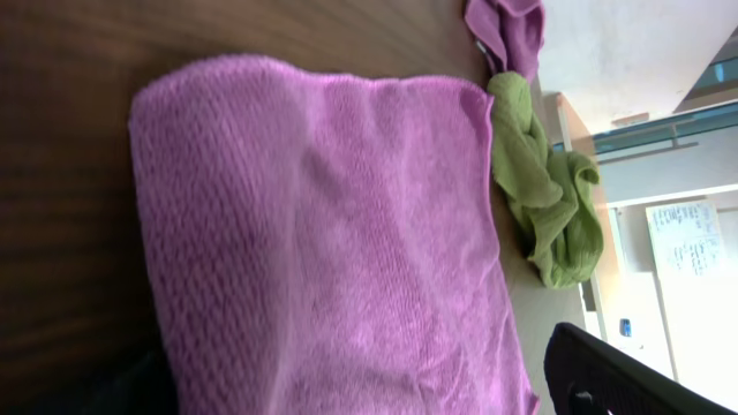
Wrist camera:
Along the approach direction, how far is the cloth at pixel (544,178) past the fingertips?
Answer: 10.1 inches
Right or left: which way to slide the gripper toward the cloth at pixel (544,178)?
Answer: right
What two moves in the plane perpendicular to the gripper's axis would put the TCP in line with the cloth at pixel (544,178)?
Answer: 6.4 inches to the right, 2.3 inches down
